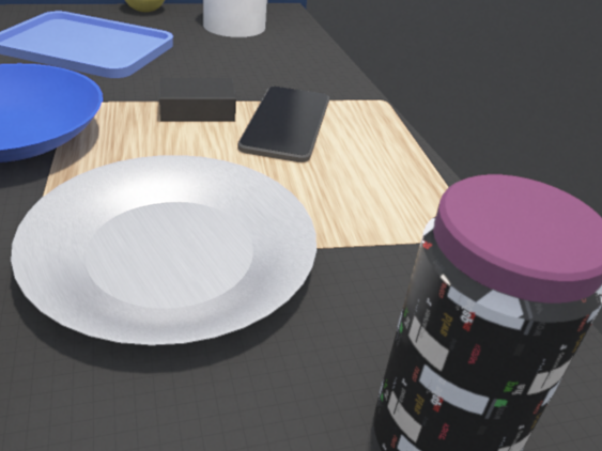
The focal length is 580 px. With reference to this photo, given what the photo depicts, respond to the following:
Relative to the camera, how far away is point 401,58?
2524 mm

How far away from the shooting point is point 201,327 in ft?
1.17

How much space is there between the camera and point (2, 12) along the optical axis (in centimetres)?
81.4

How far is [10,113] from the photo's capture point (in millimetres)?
571

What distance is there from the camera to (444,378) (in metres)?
0.26

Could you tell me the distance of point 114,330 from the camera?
1.133 ft

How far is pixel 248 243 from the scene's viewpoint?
1.460 feet

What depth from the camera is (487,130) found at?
203.3 cm

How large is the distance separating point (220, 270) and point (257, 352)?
0.243 feet

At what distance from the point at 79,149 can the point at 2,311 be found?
0.21 m

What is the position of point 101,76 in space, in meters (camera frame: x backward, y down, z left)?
(-0.671, -0.175, 0.235)

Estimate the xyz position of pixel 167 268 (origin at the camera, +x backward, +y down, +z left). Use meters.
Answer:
(-0.413, 0.031, 0.096)

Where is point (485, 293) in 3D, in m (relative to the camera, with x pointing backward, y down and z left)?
(-0.227, 0.026, -0.070)

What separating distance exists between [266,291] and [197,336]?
2.49 inches

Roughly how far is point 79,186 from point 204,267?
0.13 metres

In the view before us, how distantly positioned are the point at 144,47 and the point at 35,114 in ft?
0.72

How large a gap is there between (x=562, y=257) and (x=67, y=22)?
2.526 feet

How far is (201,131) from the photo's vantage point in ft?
1.92
